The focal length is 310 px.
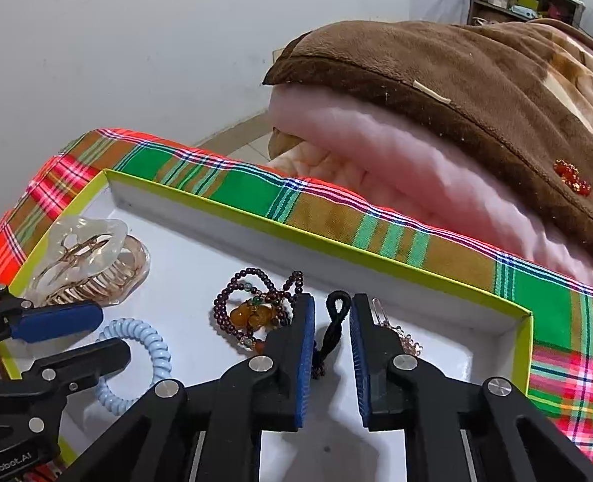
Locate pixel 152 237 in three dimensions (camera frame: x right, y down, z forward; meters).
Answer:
(-0.097, -0.001, 0.190)

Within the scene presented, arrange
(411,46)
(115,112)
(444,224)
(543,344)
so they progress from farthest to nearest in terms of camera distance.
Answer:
(115,112) > (411,46) > (444,224) > (543,344)

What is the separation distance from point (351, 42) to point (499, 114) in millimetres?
182

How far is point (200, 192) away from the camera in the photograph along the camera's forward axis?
0.209 m

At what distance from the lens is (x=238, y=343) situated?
14.3 centimetres

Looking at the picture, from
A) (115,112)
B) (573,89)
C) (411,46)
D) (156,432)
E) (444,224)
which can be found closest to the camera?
(156,432)

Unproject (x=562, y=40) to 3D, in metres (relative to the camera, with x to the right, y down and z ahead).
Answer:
(0.675, -0.521, 0.436)

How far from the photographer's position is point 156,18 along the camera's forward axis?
60.5cm

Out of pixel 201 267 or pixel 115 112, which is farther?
pixel 115 112

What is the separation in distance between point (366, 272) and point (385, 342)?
0.163ft

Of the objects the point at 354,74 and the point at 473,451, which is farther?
the point at 354,74

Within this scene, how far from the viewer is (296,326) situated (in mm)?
96

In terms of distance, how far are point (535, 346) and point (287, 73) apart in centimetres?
35.3

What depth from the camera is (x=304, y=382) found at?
0.251 feet

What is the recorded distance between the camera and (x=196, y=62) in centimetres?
77.5

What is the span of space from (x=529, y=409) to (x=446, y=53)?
0.360 meters

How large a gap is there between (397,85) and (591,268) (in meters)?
0.249

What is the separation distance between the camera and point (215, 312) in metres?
0.149

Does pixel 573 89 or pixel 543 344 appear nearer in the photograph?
pixel 543 344

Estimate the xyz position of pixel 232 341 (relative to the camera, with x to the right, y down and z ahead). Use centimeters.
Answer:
(-3.2, 4.9, 14.3)

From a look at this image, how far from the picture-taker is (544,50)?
1.110 ft

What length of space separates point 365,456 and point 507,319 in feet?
0.279

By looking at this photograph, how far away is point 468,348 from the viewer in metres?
0.123
